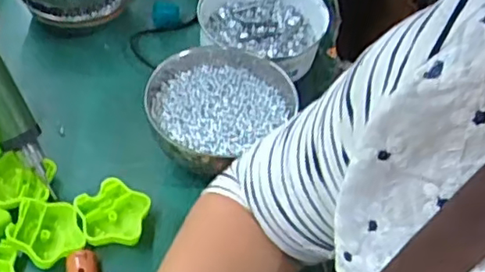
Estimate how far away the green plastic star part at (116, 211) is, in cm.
58.3
